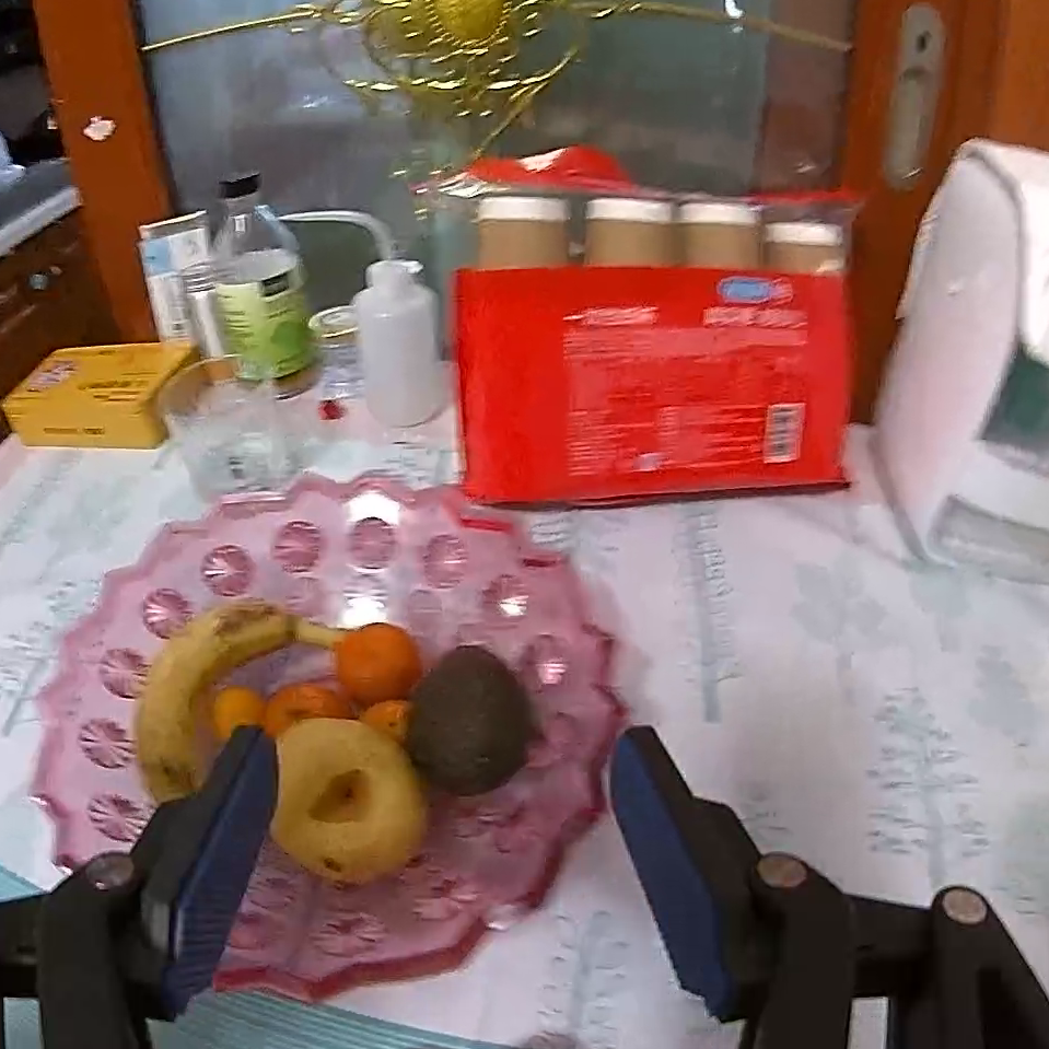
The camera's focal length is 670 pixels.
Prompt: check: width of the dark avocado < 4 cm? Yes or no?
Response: No.

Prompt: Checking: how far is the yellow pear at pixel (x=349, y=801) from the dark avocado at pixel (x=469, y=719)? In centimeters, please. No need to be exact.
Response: The Euclidean distance from the yellow pear to the dark avocado measures 6 cm.

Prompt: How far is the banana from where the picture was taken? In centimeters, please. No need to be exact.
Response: The banana is at a depth of 31 cm.

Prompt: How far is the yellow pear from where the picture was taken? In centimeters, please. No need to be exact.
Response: The photo places the yellow pear at a depth of 26 cm.

